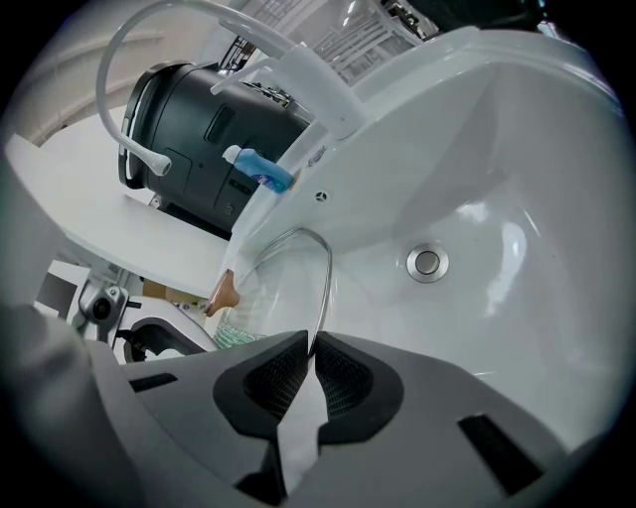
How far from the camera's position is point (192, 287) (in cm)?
45.6

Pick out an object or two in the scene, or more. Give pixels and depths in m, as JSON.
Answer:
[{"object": "knob", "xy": [223, 291], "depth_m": 0.181}]

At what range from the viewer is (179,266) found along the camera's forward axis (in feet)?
1.435

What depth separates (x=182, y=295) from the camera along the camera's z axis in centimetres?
66.7

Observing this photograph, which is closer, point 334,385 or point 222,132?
point 334,385

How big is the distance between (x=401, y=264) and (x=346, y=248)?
101mm

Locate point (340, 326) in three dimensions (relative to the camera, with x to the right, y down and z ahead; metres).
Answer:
(0.040, 0.116, 0.229)

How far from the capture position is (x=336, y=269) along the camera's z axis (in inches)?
10.85

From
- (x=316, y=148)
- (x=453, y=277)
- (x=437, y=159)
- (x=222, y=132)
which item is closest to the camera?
(x=437, y=159)

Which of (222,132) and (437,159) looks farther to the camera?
(222,132)

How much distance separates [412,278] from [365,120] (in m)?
0.211

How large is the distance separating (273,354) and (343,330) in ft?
0.587

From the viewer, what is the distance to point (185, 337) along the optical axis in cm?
9.7

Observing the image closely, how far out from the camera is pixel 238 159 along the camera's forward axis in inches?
7.40

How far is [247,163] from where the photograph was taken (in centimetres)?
19.4

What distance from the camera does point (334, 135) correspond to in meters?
0.160

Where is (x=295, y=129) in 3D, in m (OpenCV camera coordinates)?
(-0.066, -0.415, 0.404)

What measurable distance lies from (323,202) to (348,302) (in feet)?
0.537
